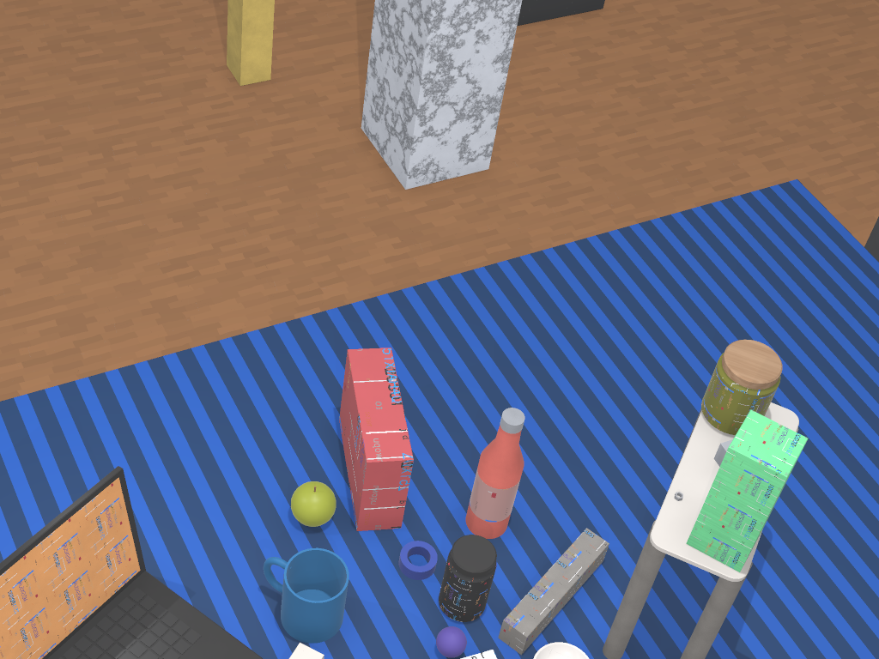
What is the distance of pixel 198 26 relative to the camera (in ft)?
12.748

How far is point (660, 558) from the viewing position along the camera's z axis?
1.680 metres

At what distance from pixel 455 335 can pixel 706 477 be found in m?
0.612

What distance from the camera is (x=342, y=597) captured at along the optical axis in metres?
1.769

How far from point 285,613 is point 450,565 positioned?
0.220m

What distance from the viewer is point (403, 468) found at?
6.070 ft

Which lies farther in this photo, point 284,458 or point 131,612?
point 284,458

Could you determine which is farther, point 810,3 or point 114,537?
point 810,3

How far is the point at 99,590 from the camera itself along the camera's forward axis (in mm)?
1769

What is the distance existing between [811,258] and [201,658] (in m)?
1.300

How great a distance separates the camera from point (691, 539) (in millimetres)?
1634

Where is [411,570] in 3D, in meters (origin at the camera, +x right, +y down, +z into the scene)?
(-0.038, 0.324, 1.884)

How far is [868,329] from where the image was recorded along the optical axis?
7.723 ft

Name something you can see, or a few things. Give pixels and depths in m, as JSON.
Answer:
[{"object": "jar", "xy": [741, 384], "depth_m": 1.707}, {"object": "mug", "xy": [311, 583], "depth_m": 1.851}]

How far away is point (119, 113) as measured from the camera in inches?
141.01

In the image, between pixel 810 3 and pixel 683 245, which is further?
pixel 810 3

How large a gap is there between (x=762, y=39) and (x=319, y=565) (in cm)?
288.3

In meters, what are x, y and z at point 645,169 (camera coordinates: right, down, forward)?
(0.543, -0.423, 3.698)
